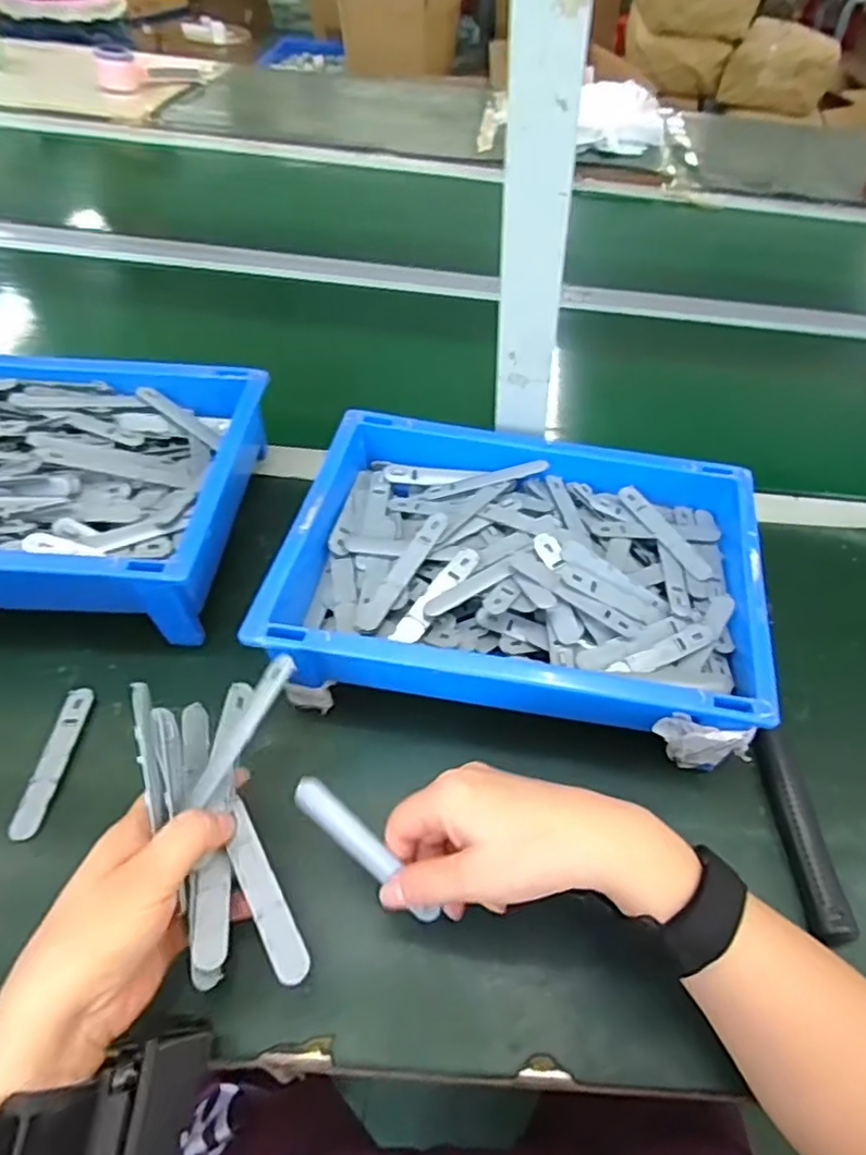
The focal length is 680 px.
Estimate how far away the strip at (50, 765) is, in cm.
41.2
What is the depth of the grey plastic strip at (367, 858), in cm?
34.7
